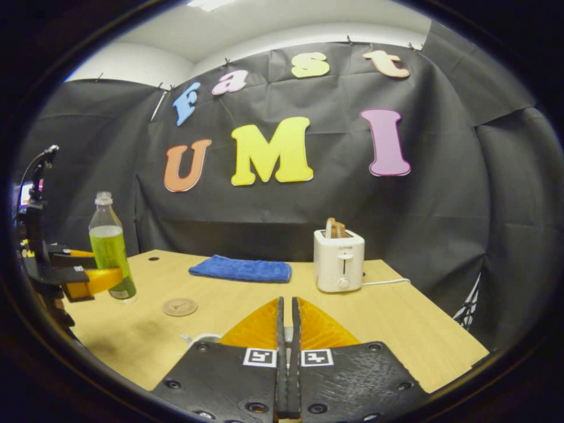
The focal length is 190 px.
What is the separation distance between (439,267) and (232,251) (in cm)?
86.6

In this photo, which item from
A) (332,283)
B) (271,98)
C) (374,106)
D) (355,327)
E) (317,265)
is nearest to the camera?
(355,327)

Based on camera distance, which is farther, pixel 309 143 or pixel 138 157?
pixel 138 157

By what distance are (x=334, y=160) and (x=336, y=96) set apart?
35.1cm

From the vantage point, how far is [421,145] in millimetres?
513

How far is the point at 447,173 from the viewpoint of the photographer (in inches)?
18.90

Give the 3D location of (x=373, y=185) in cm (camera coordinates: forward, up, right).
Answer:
(59.5, 10.4, 32.1)

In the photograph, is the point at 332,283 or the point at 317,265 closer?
the point at 332,283

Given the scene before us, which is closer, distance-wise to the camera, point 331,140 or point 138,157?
point 331,140

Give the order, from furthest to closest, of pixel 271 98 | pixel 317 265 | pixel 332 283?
pixel 271 98 → pixel 317 265 → pixel 332 283

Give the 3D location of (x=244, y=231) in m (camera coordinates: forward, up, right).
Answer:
(0.751, -0.091, -0.155)

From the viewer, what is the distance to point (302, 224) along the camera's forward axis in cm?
68.4

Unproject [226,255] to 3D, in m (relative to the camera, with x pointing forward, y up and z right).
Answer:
(0.785, -0.218, -0.248)

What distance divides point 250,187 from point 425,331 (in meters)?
0.768

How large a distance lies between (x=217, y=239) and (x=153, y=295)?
433mm

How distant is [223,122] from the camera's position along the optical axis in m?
0.802

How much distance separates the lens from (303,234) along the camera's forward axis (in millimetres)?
688

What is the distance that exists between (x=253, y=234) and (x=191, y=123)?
2.625ft

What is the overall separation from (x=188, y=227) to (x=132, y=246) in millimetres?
520

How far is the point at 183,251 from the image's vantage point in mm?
853

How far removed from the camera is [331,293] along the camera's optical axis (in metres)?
0.445

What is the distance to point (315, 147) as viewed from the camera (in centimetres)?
66.4

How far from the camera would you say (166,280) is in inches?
19.38
